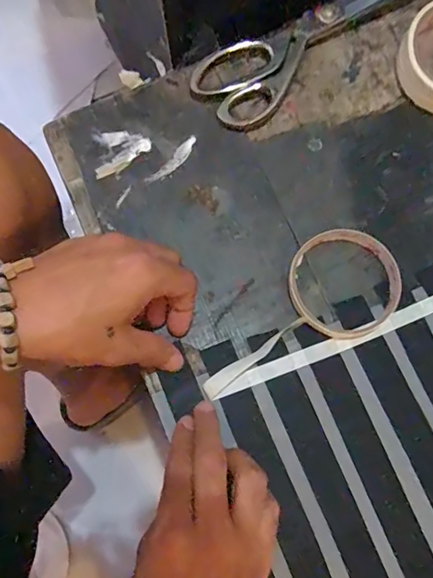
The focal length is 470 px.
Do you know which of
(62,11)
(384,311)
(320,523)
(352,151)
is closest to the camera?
(320,523)

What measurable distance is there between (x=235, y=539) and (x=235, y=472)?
1.52 inches

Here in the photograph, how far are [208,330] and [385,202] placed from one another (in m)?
0.18

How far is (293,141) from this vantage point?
400 mm

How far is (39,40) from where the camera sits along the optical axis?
0.89 metres

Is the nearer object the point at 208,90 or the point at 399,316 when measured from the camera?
the point at 399,316

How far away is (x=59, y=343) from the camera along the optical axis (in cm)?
25.9

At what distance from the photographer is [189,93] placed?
0.40m

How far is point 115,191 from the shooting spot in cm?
38.2

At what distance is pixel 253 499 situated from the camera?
0.27m

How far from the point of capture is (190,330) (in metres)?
0.35

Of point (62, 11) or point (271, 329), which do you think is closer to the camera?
point (271, 329)

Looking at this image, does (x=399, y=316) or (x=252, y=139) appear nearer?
(x=399, y=316)

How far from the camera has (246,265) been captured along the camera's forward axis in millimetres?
370

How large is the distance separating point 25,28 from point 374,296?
854 mm

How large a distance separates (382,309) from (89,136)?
10.72 inches

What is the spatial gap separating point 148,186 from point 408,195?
0.21 meters

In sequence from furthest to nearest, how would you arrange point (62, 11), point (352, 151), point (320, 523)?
point (62, 11) > point (352, 151) > point (320, 523)

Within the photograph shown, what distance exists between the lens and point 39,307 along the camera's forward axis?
0.26 meters

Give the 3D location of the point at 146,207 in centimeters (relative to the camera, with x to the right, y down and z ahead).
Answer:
(-5.5, -6.3, 37.9)

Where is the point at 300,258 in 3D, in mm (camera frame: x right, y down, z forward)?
(65, -22, 366)

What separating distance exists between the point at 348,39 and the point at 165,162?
0.19 metres

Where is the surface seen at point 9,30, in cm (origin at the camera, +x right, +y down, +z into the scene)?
(-37.4, -46.1, 89.3)
